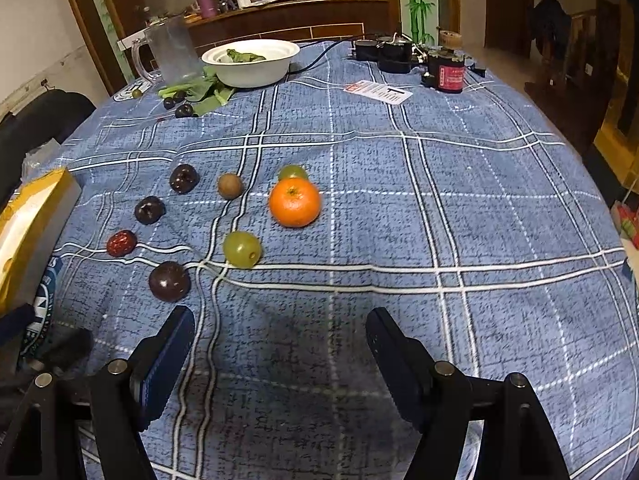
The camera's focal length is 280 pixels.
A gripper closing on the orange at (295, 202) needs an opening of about 3.5 cm.
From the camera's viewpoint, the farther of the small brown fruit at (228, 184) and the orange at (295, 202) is the small brown fruit.
